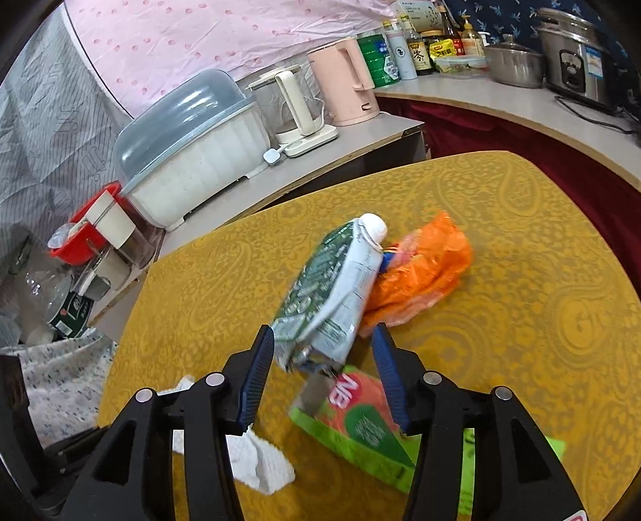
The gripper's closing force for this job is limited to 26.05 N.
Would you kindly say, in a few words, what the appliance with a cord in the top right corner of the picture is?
An electric cooker
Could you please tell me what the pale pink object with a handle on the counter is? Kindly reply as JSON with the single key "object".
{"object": "electric kettle"}
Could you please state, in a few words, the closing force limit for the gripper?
26.05 N
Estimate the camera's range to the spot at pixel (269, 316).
22.4 centimeters
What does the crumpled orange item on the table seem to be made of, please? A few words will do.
Thin plastic
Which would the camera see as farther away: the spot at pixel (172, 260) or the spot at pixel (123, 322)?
the spot at pixel (123, 322)
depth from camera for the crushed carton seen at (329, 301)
15.0 centimeters
